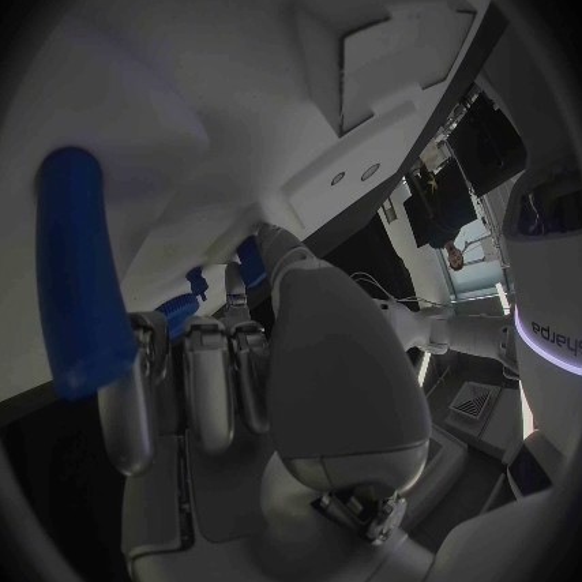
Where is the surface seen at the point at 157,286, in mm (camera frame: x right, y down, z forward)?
(-95, -3, 109)

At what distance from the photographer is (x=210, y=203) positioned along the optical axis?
0.083 metres

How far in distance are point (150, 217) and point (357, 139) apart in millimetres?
124

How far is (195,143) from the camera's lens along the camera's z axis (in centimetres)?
4.2

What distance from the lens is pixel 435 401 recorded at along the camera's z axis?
2060mm

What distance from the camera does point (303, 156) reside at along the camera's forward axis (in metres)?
0.097

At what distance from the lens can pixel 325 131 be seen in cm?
8.7

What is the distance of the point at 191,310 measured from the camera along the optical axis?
0.165 metres

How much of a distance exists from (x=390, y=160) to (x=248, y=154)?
168 millimetres

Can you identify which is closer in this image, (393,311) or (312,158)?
(312,158)

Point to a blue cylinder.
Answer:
[72, 274]

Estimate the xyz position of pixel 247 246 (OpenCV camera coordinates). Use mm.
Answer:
(-31, -26, 128)

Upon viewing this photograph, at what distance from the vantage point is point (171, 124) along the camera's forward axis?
0.032 m

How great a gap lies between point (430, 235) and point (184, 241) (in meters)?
1.597

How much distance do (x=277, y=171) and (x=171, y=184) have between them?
0.209 feet

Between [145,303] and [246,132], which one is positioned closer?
[246,132]

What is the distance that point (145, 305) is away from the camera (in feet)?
0.385

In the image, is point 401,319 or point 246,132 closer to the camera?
point 246,132
